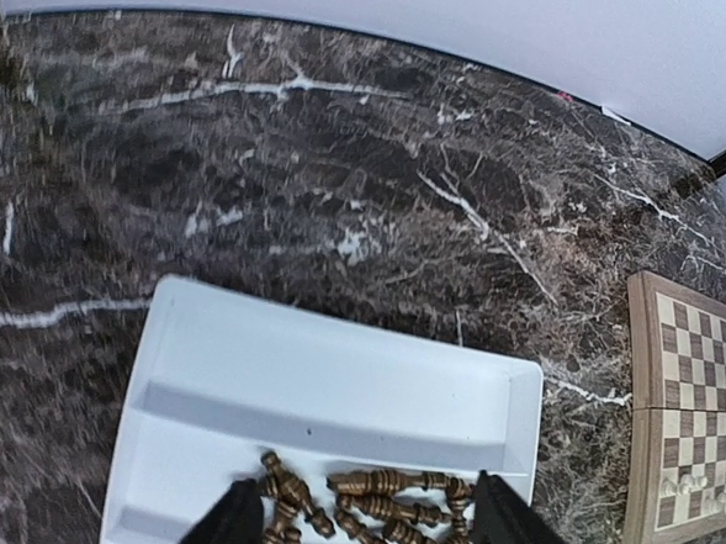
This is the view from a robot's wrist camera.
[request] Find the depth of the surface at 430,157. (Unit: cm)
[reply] approx. 36.6 cm
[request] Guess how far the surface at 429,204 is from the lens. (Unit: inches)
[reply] approx. 13.7 in
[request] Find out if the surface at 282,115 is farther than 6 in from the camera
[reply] yes
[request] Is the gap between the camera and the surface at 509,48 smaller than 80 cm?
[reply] yes
